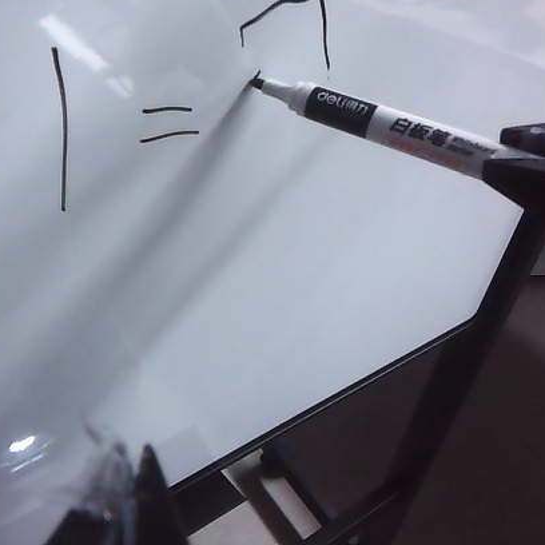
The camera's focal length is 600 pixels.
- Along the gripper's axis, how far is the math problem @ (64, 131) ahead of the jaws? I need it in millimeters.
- The forward distance from the fingertips along the gripper's axis to the math problem @ (64, 131) is 160 mm.
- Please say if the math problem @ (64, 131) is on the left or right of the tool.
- The side of the gripper that the math problem @ (64, 131) is on is the left.
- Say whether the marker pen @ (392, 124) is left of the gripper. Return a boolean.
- False
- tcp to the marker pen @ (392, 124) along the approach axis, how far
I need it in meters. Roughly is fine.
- Measured along the approach axis, the fingertips are short of the marker pen @ (392, 124) by 0.16 m.
